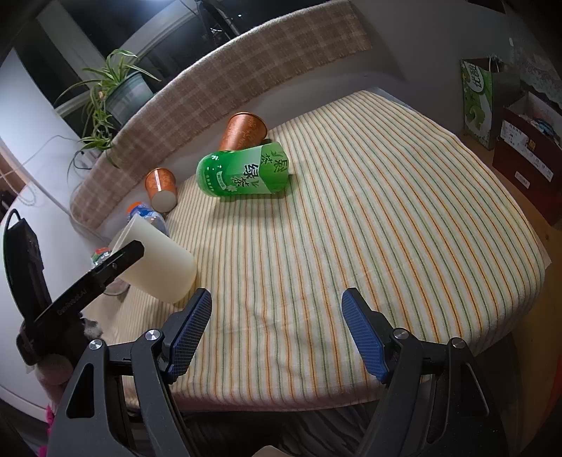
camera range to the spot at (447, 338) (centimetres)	9.9
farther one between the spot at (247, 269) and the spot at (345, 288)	spot at (247, 269)
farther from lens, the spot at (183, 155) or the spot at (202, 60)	spot at (183, 155)
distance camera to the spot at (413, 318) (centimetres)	12.1
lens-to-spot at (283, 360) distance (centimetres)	14.8
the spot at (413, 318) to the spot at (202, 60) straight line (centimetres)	47.9
